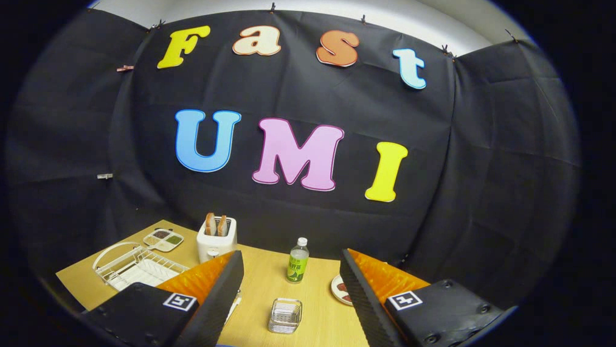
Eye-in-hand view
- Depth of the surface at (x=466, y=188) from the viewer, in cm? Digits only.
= 80.7
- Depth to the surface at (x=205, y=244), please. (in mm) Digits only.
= 511
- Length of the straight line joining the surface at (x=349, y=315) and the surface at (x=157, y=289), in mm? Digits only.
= 605
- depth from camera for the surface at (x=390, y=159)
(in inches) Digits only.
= 32.8
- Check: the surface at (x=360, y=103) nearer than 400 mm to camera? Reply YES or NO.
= NO.
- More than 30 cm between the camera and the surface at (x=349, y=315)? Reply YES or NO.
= YES.
